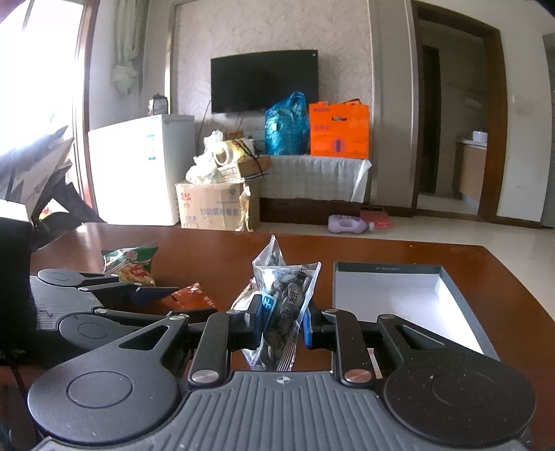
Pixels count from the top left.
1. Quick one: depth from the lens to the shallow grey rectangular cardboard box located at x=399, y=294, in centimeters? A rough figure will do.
Somewhere near 34 cm.
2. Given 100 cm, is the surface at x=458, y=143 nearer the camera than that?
no
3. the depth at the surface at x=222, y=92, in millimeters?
It's roughly 1941 mm from the lens.
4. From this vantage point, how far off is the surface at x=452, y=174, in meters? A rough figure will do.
I'd estimate 2.98 m.
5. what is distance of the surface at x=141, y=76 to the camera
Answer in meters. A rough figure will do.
2.02 m from the camera.
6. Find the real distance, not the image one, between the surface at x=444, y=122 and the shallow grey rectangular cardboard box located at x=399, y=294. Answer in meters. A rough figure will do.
Roughly 3.54 m in a straight line.
